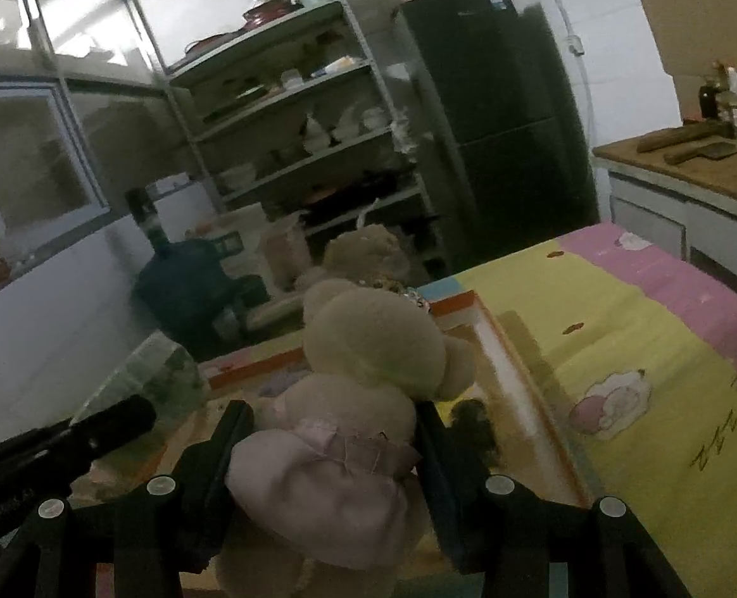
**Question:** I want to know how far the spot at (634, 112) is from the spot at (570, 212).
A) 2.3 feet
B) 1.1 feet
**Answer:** A

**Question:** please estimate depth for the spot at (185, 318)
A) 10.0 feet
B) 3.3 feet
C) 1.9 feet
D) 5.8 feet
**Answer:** B

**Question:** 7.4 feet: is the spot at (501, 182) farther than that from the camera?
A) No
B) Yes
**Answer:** A

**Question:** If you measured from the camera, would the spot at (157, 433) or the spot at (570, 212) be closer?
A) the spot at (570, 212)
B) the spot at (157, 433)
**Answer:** B

